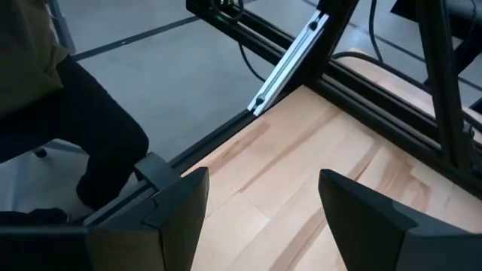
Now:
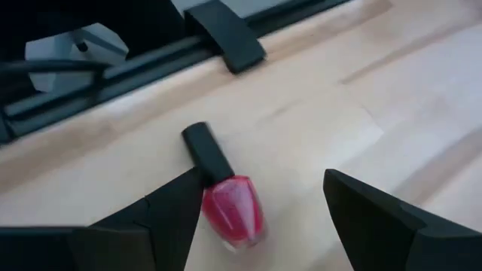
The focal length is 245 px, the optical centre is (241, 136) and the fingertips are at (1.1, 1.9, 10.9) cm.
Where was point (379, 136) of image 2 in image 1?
[266, 223]
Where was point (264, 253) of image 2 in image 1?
out of view
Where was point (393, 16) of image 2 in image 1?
[270, 135]
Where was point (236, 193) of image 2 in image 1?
out of view
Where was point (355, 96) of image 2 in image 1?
[249, 199]
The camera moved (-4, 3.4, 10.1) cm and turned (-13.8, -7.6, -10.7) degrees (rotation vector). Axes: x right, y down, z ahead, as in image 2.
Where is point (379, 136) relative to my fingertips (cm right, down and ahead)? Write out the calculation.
In image 1: (266, 223)
Lens distortion: small
Without the rotation = (266, 223) rotated by (13.8, 7.6, 10.7) degrees = (286, 168)
Shift in x = 286 - 379 = -93 px
Pixels from centre = 286 - 241 = 45 px
Depth = (focal length * move right - pixels from centre * move ahead) / shift = (245 * (-4) - 45 * 10.1) / (-93) = (-980 - 454.5) / (-93) = -1434.5 / (-93) = 15.4 cm
Right of the camera = (x - centre x) * depth / focal length = (379 - 241) * 15.4 / 245 = 8.7 cm
Down from the camera = (y - centre y) * depth / focal length = (136 - 136) * 15.4 / 245 = 0.0 cm
From the fingertips = (right, down, depth) - fingertips = (8.7, 0.0, 15.4) - (1.1, 1.9, 10.9) = (7.6, -1.9, 4.5) cm
Between the fingers? no
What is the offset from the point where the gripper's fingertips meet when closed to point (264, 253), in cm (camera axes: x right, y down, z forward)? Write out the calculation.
In image 1: out of view, so can't triangulate
Estimated depth ≈ 11.7 cm
Right of the camera = (x - centre x) * depth / focal length = (264 - 241) * 11.7 / 245 = 1.1 cm
Down from the camera = (y - centre y) * depth / focal length = (253 - 136) * 11.7 / 245 = 5.6 cm
From the fingertips = (right, down, depth) - fingertips = (1.1, 5.6, 11.7) - (1.1, 1.9, 10.9) = (0.0, 3.7, 0.8) cm
Between the fingers? no
